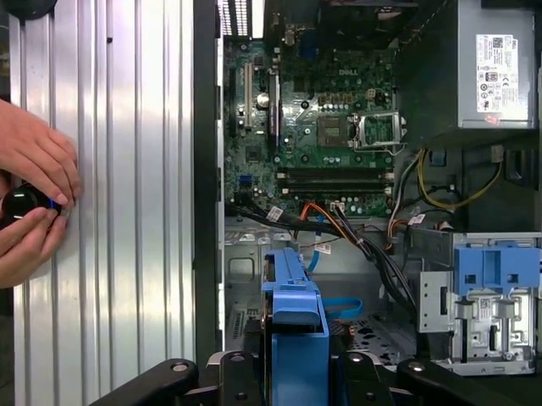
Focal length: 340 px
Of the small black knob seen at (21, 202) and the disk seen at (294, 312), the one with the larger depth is the small black knob.
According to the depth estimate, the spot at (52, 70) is 47.8 cm from the camera.
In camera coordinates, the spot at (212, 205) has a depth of 31.1 cm.
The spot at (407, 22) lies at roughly 36.1 cm from the camera.
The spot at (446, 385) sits 9.8 cm from the camera.
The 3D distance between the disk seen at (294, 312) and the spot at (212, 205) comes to 20.3 cm.
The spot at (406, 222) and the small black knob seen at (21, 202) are 50.1 cm apart.
